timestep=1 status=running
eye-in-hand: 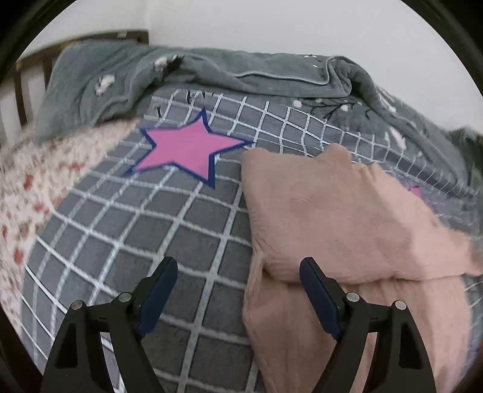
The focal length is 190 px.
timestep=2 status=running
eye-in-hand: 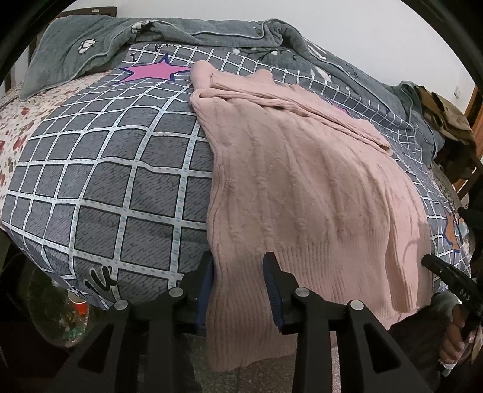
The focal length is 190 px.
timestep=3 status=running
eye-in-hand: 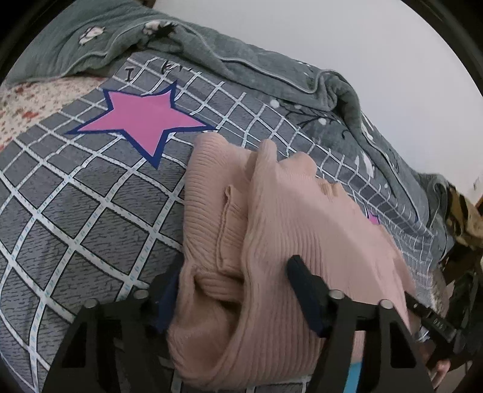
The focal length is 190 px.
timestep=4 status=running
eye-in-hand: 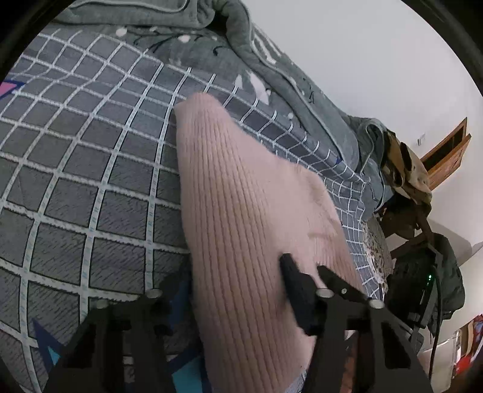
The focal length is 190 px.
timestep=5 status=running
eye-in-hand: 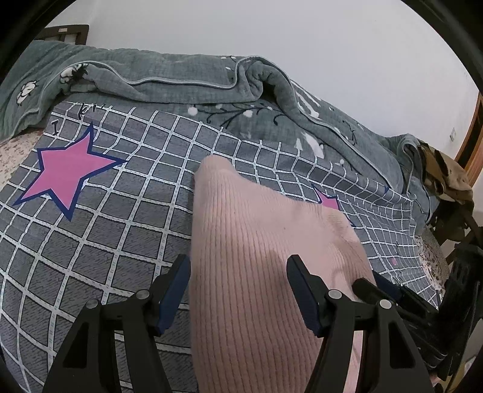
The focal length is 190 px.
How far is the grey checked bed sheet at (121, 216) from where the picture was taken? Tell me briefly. Estimated at 6.8 in.
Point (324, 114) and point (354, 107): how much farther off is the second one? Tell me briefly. Roughly 7.0 in farther from the camera.
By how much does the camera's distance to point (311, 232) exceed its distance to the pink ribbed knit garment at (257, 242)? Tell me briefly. Roughly 1.7 in.
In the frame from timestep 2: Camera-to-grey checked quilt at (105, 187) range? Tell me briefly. Roughly 4.6 in from the viewpoint.
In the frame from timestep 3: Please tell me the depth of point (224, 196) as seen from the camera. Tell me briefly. Estimated at 5.2 in.
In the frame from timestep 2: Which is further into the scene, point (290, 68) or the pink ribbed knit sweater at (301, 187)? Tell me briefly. I think point (290, 68).
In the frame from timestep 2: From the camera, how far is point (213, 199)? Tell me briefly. Approximately 5.0 in.
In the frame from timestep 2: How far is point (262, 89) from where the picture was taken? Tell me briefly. Estimated at 8.6 in.
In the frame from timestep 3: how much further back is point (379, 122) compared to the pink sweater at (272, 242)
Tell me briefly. By about 18.1 in.
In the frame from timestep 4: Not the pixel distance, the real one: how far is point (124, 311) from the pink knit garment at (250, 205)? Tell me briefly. The distance is about 4.0 in.
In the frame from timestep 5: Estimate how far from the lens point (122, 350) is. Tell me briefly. About 3.4 in from the camera.
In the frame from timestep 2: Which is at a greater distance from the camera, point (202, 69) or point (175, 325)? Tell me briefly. Probably point (202, 69).
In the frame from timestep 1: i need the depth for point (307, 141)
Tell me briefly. Close to 12.6 in.
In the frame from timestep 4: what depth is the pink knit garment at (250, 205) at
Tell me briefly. I'd estimate 5.0 in.
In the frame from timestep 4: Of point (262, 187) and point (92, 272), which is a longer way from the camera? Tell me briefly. It would be point (262, 187).
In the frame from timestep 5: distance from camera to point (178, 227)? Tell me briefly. About 7.7 in.
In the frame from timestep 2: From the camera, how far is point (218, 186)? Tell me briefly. Depth: 5.0 in.
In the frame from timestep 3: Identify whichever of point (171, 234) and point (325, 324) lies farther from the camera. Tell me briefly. Farther: point (171, 234)
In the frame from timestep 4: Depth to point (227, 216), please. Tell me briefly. Estimated at 4.8 in.
